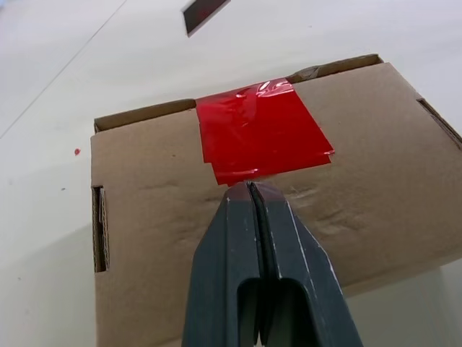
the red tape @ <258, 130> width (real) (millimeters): 49
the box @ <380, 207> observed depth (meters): 0.100
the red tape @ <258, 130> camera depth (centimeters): 12.3
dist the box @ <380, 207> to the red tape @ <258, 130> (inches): 2.2
